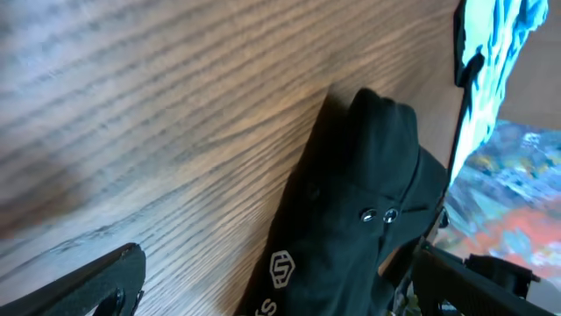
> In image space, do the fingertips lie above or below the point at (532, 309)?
Above.
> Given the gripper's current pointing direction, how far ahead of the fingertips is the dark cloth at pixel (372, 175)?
Around 0.084 meters.
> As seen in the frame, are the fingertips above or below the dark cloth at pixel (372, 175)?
Below.
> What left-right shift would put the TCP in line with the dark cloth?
Right 0.058 meters.
